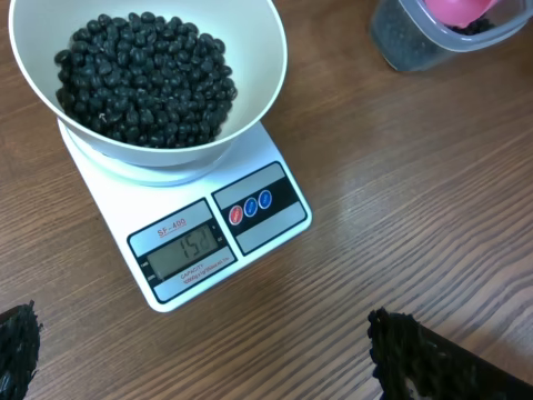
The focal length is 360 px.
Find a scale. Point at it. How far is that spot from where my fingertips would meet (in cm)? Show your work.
Where the fingertips would meet: pixel (211, 329), depth ~ 9.5 cm
Scale: pixel (199, 216), depth ~ 27.5 cm
Forward = object depth - fingertip depth = 27.5 - 9.5 = 18.0 cm
Right of the fingertips ~ -1.1 cm
Down from the fingertips ~ -2.2 cm
Straight-line distance = sqrt(forward**2 + right**2 + down**2) = sqrt(18.0**2 + (-1.1)**2 + (-2.2)**2) = 18.2 cm
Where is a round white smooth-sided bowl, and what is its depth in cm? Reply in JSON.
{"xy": [241, 21], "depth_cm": 27.1}
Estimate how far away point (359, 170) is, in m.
0.344
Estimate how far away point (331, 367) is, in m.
0.285
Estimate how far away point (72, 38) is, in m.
0.262
